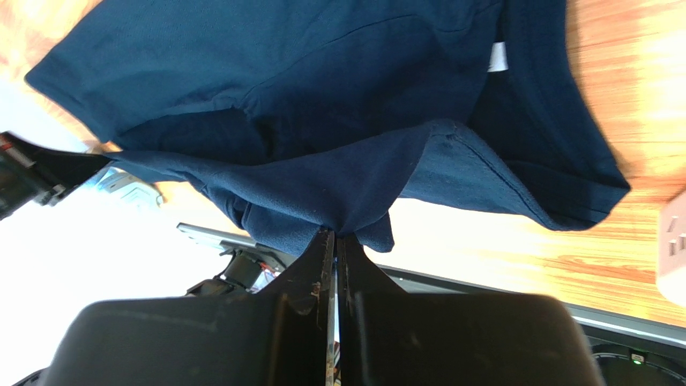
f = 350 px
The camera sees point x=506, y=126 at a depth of 18.8 centimetres.
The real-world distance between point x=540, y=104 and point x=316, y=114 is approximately 14.0 centimetres.
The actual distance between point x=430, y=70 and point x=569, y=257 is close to 18.6 centimetres.
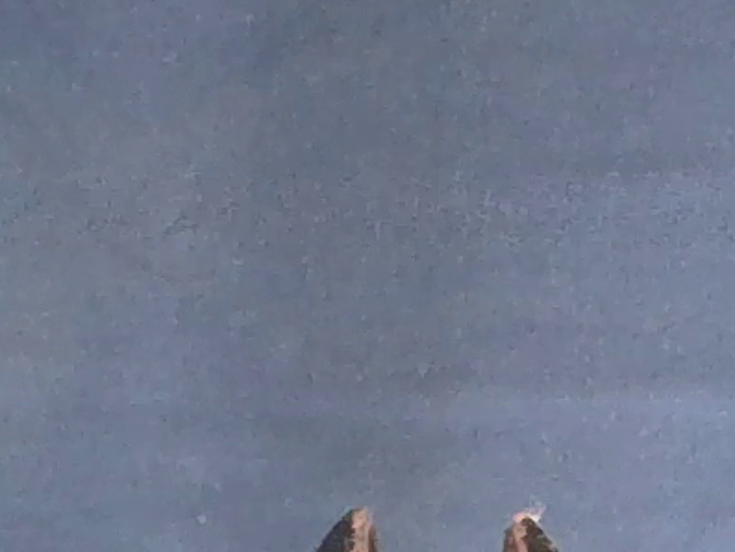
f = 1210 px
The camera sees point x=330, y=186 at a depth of 23.7 centimetres.
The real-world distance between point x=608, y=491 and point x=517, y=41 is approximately 11.2 centimetres.
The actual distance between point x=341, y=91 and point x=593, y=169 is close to 5.3 centimetres.
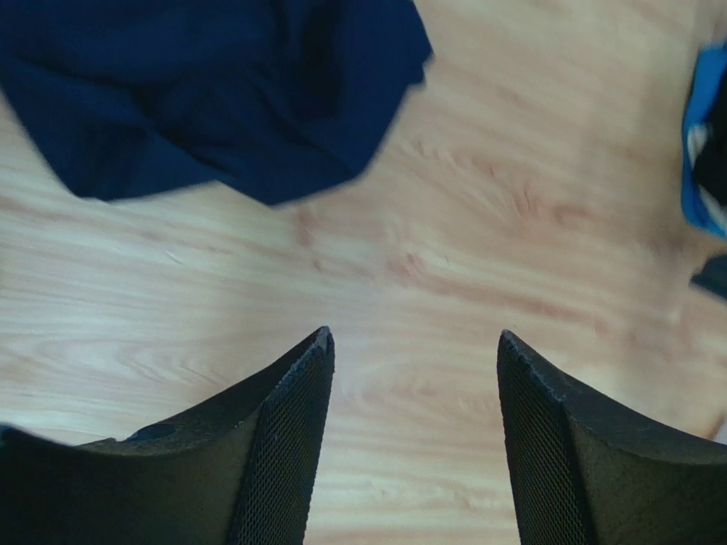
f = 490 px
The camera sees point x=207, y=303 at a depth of 36.2 centimetres.
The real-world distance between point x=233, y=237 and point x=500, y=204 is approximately 22.9 centimetres.
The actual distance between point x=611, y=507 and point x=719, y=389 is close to 64.7 centimetres.
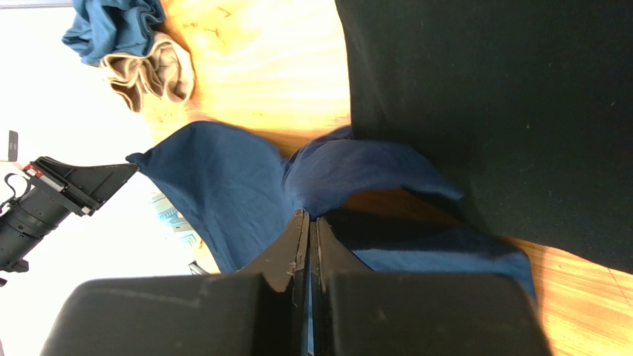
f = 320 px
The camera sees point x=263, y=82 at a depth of 38.4 centimetres.
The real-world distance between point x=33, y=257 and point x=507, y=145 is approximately 94.0 centimetres.
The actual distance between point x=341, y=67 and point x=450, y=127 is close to 15.4 centimetres.
